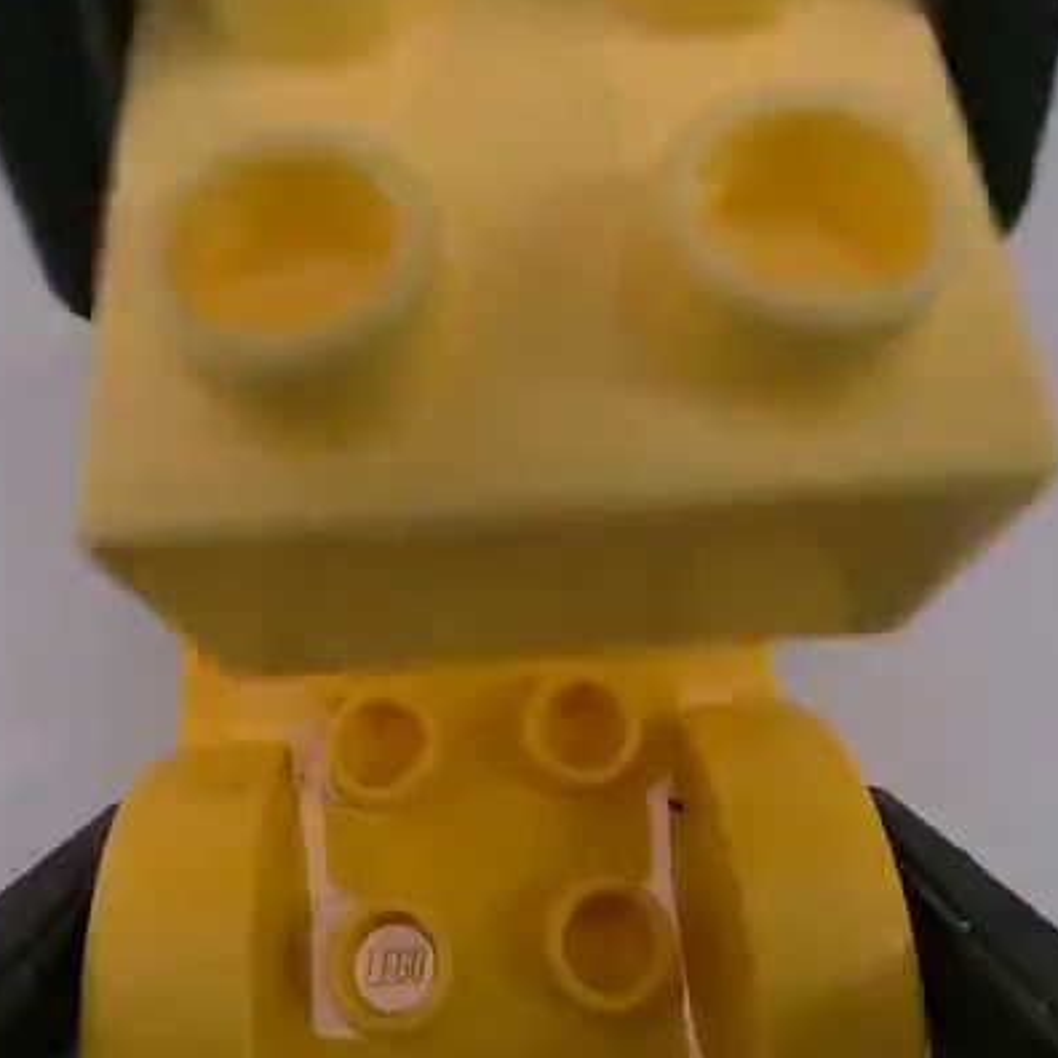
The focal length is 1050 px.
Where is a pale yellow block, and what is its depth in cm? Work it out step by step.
Pixel: (591, 474)
Endpoints: (106, 270), (983, 203)
Span in pixels = √((983 − 106)² + (270 − 203)²) = 880 px
Real span ≈ 3.2 cm
Distance = focal length × real span ÷ span in pixels = 1050 × 3.2 ÷ 880 = 3.8 cm
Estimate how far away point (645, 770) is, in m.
0.085
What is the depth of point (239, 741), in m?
0.084
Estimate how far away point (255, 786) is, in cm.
7.7
